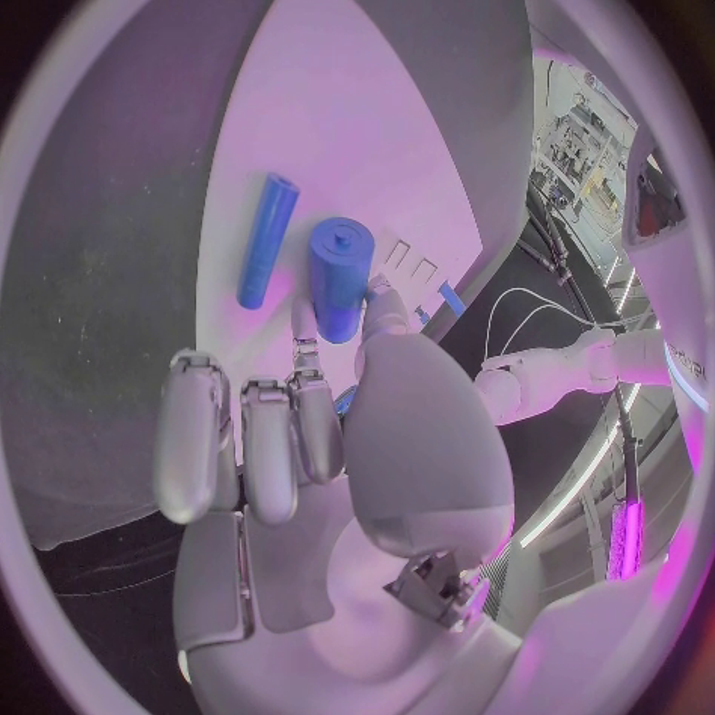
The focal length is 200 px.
the point at (500,364) camera range = 372 mm
estimated depth of the point at (349,169) = 84 mm
camera range to the long blue peg at (266,240) = 70 mm
